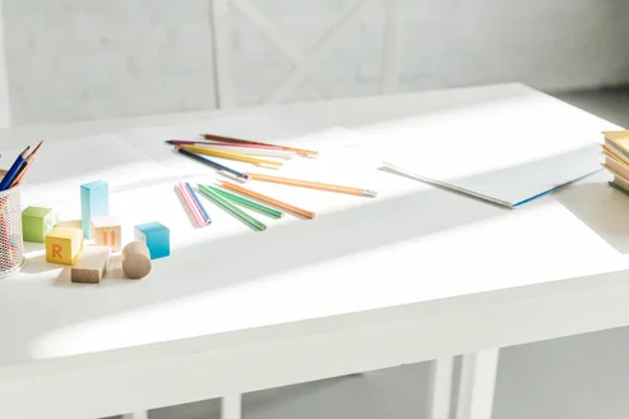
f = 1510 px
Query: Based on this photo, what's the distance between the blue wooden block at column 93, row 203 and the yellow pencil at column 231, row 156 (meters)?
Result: ~0.30 metres
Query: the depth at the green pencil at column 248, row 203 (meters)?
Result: ~1.89 metres
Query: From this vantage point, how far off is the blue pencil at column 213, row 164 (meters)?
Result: ~2.02 metres
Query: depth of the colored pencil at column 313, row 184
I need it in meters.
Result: ~1.96 metres
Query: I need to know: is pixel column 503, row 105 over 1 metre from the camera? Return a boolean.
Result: True
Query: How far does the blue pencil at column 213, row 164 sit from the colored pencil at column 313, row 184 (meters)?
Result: ~0.15 metres
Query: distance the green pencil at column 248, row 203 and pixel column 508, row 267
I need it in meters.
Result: ~0.34 metres
